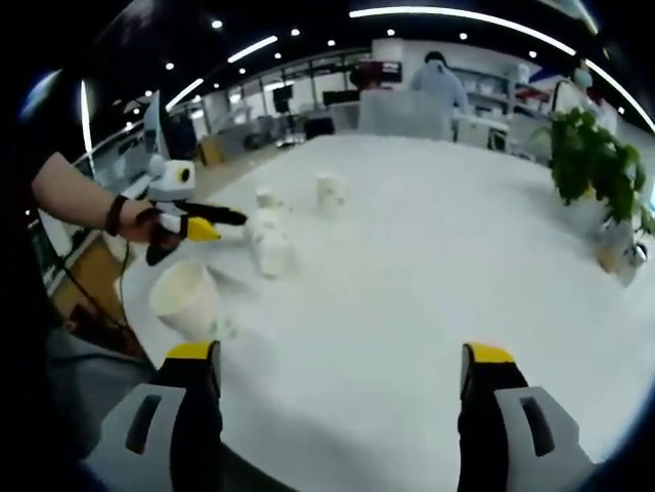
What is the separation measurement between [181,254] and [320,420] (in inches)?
16.30

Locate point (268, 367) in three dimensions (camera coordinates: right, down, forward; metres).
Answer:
(-0.072, 0.122, 0.194)

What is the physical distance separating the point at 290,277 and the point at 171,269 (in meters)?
0.16

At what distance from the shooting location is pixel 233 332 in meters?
0.21

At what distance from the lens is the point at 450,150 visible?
75.1 centimetres

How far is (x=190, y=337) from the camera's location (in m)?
0.17

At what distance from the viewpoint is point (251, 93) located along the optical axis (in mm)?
4085

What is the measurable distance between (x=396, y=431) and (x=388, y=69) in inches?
127.75

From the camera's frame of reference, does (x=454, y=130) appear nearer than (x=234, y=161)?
Yes

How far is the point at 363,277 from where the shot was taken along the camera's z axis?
0.28m

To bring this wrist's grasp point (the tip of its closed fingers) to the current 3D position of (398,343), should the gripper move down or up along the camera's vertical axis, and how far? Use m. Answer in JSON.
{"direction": "down", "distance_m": 0.041}

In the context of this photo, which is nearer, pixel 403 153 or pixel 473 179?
pixel 473 179

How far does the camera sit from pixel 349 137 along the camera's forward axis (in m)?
1.00

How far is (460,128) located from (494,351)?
2.83 meters

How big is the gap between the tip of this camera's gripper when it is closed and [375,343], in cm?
9.3

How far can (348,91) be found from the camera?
12.350ft

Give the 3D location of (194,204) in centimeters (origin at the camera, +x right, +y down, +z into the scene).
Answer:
(-23.9, -7.5, 30.1)

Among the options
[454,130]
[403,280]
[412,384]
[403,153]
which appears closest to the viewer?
[412,384]

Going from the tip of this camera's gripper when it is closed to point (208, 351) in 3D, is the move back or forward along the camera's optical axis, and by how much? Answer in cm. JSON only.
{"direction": "back", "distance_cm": 4.5}

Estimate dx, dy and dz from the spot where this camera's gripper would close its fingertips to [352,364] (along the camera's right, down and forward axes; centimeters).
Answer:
(0.3, 5.7, 6.4)

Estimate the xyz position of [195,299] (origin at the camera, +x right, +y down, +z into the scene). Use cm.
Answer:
(-12.0, 4.2, 15.2)

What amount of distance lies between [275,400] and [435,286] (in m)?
0.22

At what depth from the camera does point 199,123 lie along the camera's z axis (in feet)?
13.01

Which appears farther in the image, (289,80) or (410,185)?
(289,80)

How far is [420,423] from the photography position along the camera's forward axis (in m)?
0.13

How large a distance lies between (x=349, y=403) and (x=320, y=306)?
0.390ft

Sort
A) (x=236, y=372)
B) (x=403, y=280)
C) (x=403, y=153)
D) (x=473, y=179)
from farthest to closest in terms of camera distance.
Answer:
1. (x=403, y=153)
2. (x=473, y=179)
3. (x=403, y=280)
4. (x=236, y=372)
